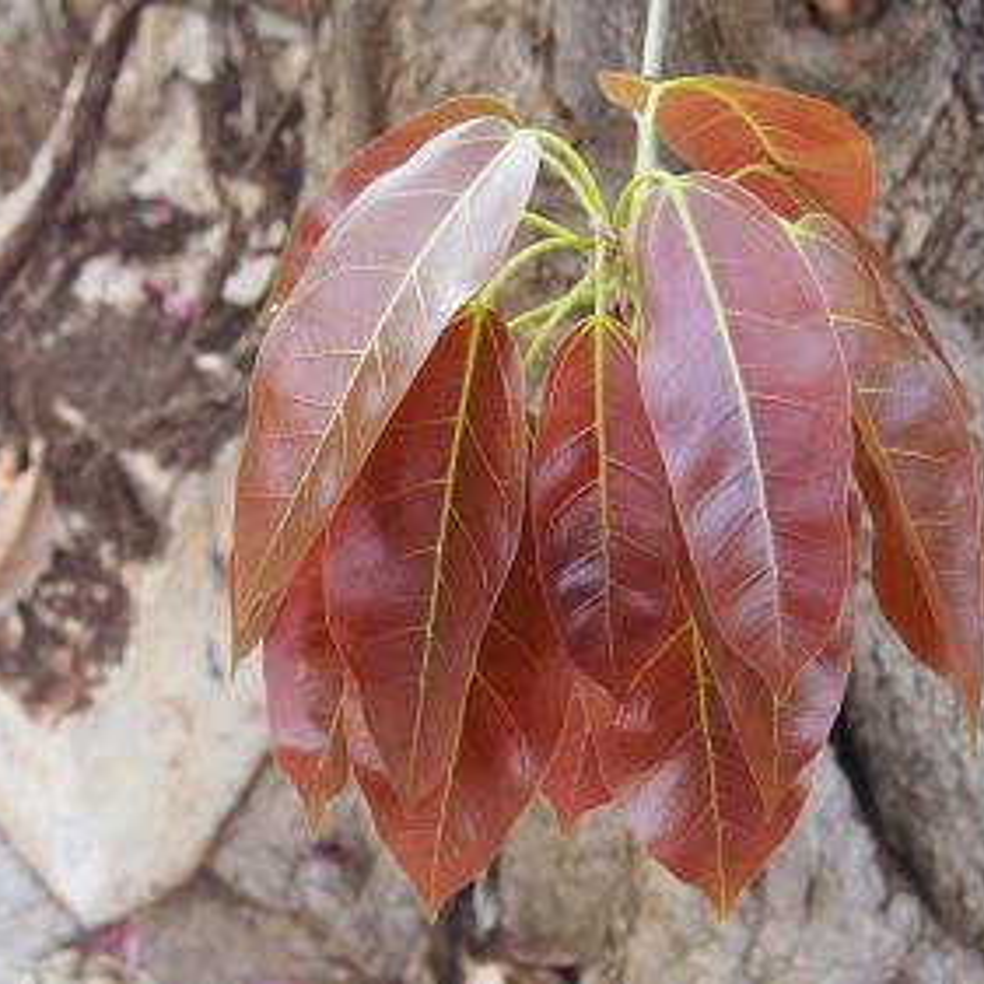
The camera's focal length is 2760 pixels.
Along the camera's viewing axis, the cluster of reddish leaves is 73 cm out.
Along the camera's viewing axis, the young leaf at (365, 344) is 72 cm out.
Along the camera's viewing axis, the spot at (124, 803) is 124 cm out.
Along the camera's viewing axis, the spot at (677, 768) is 78 cm out.
